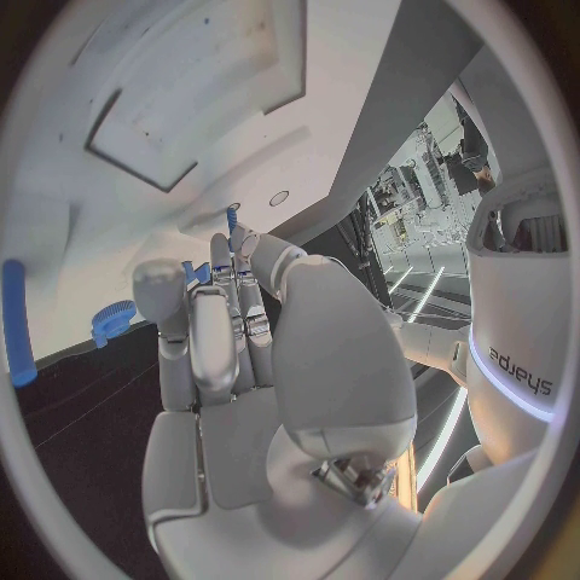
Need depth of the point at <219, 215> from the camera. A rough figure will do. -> 12 centimeters.
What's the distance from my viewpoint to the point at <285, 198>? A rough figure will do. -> 17 centimeters.
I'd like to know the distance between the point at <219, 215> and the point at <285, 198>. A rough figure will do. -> 8 centimeters.
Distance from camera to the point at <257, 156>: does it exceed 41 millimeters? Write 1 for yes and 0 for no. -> 1
